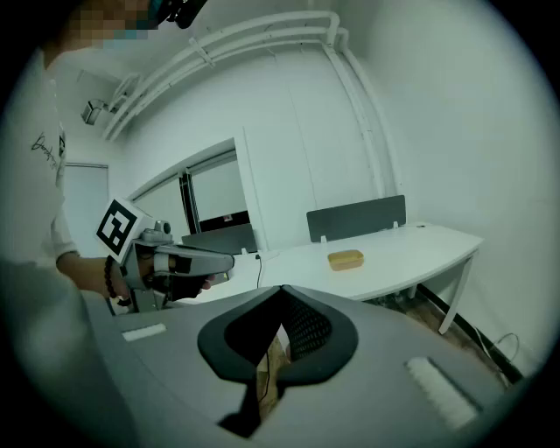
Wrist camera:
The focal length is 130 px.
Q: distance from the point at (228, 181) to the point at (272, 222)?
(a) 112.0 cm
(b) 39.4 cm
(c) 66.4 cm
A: (c)
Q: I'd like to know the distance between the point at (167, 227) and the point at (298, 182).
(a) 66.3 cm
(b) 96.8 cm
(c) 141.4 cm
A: (b)
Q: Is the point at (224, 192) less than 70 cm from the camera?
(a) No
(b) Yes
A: (a)
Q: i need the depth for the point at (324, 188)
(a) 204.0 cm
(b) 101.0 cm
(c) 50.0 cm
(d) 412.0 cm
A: (b)
